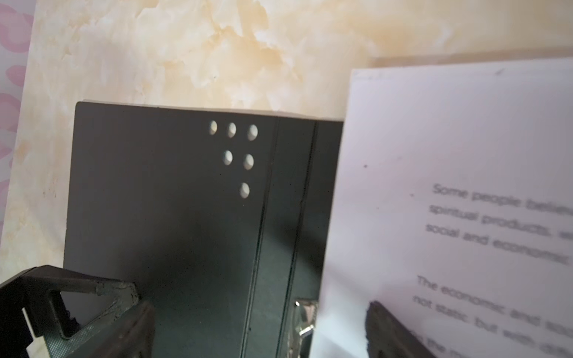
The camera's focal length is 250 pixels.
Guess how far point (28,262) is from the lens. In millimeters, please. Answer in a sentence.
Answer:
The camera sees point (28,262) at a depth of 293 millimeters.
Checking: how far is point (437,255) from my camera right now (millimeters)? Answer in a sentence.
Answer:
From where the picture was taken, point (437,255) is about 95 millimeters away.
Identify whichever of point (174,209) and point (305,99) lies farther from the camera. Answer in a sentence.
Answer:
Looking at point (174,209) and point (305,99), the one further back is point (174,209).
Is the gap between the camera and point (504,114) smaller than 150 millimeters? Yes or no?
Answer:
yes
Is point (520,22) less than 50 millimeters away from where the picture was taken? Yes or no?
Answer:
no
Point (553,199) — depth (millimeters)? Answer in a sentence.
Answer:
Measured from the camera, point (553,199) is 86 millimeters away.
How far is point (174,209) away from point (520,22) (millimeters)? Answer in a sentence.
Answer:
Between point (174,209) and point (520,22), the distance is 181 millimeters.
